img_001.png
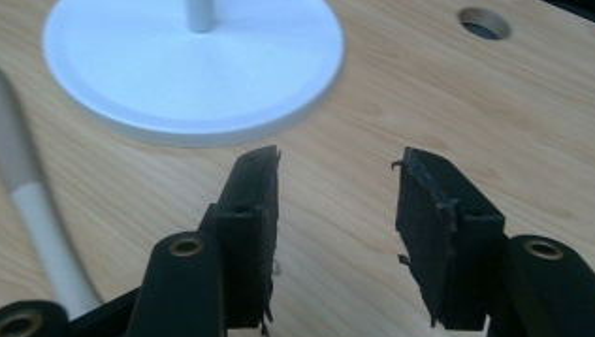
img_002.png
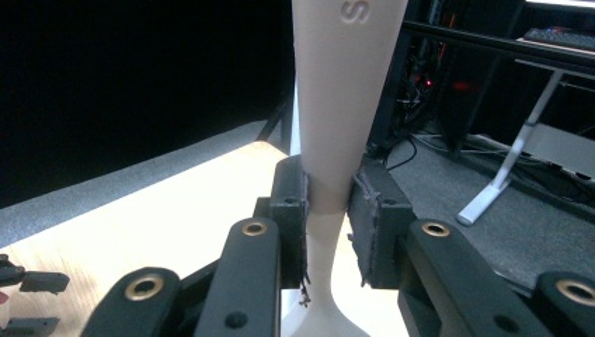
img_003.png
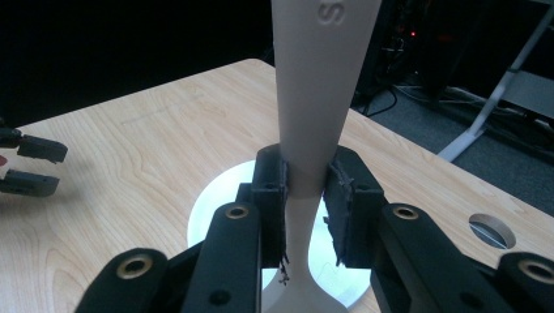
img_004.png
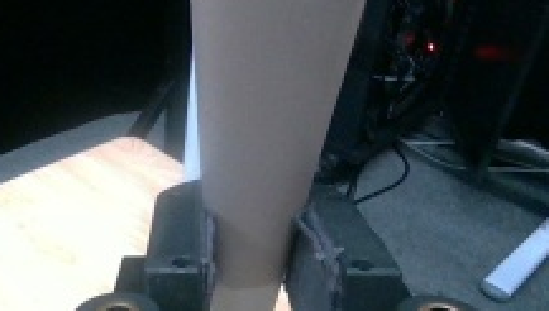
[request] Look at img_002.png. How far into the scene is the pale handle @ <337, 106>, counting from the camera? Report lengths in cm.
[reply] 7.1
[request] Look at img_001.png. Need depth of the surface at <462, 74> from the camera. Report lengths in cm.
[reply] 31.7
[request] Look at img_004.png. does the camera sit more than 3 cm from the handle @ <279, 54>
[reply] yes
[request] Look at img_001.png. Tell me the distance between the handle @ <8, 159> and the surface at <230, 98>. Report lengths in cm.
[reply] 12.7
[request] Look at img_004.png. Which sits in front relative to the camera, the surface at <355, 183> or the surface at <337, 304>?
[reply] surface at <337, 304>
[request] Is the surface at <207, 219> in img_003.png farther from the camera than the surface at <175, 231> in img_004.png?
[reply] yes
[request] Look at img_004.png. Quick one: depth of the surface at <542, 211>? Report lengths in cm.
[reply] 175.4
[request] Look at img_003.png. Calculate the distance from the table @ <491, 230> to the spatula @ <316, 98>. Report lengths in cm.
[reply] 39.5
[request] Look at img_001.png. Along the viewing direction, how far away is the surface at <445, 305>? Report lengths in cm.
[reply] 7.6
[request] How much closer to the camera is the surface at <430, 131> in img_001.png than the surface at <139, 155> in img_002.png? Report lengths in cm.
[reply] 105.5
